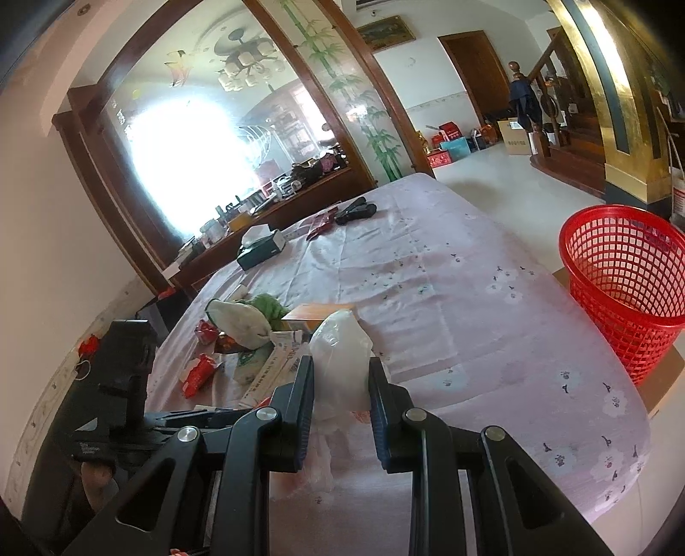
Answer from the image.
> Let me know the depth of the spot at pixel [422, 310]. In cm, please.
28 centimeters.
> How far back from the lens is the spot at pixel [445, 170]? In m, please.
3.14 meters.
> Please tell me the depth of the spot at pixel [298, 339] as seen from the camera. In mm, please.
326 millimeters.
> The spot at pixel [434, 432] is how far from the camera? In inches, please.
3 inches.
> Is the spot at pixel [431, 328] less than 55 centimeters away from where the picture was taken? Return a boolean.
True
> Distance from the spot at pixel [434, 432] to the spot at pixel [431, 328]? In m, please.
0.20 meters.
